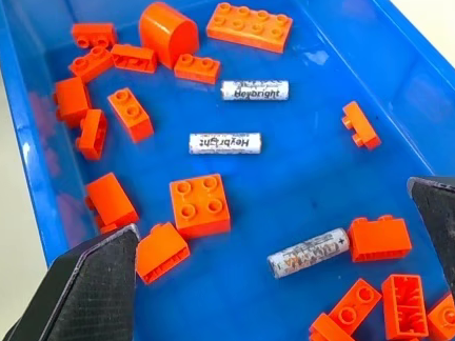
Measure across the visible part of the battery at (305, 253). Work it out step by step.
True size ≈ 4.6 cm
Endpoints: (270, 268), (347, 237)
Apparent size = sqrt((347 - 270)^2 + (268 - 237)^2) = 83 px
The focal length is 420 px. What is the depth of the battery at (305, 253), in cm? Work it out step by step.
Depth = focal length * true size / apparent size = 420 * 4.6 / 83 = 23.3 cm
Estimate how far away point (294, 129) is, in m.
0.269
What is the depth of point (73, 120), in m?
0.259
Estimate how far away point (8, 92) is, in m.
0.213
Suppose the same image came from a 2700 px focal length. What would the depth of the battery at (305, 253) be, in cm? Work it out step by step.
Depth = focal length * true size / apparent size = 2700 * 4.6 / 83 = 149.6 cm
